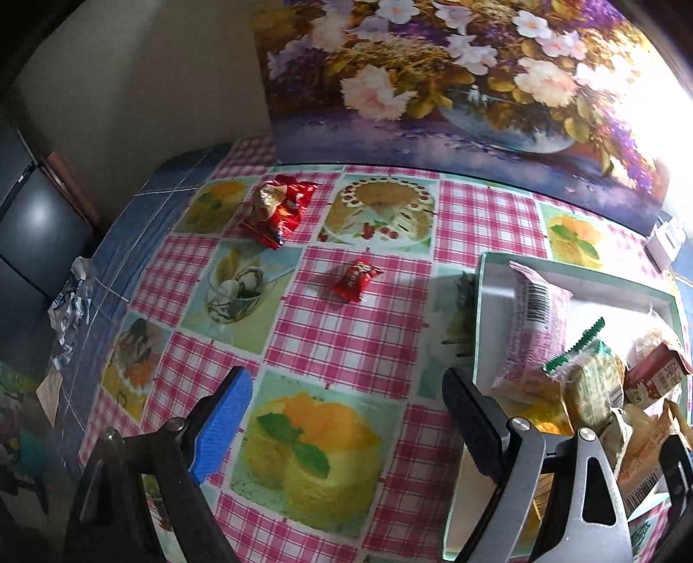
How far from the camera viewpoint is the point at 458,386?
9.5 centimetres

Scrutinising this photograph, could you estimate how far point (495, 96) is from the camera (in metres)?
0.191

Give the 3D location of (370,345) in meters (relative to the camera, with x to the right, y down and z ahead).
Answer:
(0.020, 0.038, 0.205)

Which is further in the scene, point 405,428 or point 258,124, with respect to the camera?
point 258,124

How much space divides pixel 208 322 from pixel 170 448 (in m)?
0.208

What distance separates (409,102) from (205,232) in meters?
0.302

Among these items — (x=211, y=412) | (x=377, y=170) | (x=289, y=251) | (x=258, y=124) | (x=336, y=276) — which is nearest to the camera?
(x=211, y=412)

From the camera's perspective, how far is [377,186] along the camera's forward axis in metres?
0.290

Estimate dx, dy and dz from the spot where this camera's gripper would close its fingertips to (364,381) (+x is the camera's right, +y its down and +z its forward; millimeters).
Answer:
(15, 29, 63)

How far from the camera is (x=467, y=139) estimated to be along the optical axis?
24.4cm

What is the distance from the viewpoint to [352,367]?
0.657 feet

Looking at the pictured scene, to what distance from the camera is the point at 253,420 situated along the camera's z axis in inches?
7.53

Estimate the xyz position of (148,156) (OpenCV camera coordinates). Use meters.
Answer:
(-0.577, -0.411, 0.536)

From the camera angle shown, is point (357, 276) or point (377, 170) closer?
point (357, 276)

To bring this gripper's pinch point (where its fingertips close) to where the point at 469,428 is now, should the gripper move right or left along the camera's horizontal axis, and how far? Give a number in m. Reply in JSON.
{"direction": "right", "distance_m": 0.046}

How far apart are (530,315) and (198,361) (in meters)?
0.286

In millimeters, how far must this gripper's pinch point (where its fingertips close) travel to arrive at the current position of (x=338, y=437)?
82

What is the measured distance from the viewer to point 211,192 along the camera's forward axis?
1.190ft

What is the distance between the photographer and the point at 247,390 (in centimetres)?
10.6

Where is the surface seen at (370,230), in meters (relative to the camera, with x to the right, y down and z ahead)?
(0.026, -0.067, 0.259)

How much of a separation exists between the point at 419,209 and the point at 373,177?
79 millimetres

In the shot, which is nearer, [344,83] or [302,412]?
[302,412]

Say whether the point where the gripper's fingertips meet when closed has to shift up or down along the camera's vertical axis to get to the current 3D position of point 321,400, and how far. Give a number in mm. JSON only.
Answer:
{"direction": "down", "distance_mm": 44}

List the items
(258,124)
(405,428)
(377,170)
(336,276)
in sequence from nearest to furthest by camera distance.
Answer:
(405,428)
(336,276)
(377,170)
(258,124)

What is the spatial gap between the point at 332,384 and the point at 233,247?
0.196m

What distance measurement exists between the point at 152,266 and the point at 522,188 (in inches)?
20.18

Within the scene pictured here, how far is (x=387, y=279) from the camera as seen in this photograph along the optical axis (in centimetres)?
23.2
